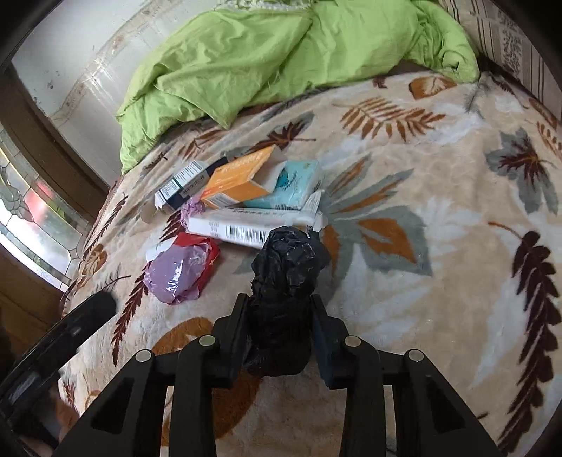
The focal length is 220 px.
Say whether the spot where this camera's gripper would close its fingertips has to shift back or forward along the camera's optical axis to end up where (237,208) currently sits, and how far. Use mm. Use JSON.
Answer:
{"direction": "forward", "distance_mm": 69}

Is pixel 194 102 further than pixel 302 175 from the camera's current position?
Yes

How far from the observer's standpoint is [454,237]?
11.8 centimetres

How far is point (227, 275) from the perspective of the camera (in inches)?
7.25

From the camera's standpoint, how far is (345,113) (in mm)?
266

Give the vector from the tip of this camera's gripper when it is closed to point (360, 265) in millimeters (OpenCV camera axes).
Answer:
(57, -21, 13)

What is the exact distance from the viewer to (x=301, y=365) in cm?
10.2

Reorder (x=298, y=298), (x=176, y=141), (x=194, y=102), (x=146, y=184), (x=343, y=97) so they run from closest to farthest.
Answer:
(x=298, y=298)
(x=343, y=97)
(x=194, y=102)
(x=146, y=184)
(x=176, y=141)

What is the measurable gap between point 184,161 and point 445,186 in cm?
42.6

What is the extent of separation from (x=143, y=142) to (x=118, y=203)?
7.20 inches

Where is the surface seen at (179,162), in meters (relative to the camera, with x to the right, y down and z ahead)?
(-0.199, -0.163, 0.388)

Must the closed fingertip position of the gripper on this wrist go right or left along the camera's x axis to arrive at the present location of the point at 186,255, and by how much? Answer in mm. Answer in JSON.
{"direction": "left", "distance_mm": 76}

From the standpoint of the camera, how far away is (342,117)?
261 mm

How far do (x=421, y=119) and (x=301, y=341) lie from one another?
28.9cm

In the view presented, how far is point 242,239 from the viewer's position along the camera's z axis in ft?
0.516

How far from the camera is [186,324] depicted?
167mm

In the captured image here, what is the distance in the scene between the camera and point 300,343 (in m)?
0.101

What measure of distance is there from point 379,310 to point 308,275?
0.188 feet

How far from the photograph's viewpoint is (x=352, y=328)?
0.393 feet

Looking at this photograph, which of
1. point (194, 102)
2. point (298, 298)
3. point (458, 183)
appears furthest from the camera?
point (194, 102)

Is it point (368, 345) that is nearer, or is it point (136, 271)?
point (368, 345)

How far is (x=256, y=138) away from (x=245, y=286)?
0.241 meters

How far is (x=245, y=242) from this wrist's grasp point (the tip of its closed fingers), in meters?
0.052

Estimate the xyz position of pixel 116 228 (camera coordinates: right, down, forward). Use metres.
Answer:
(-0.339, -0.030, 0.363)

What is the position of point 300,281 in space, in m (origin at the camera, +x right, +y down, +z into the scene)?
(0.011, 0.018, 0.102)

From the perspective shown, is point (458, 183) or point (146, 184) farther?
point (146, 184)
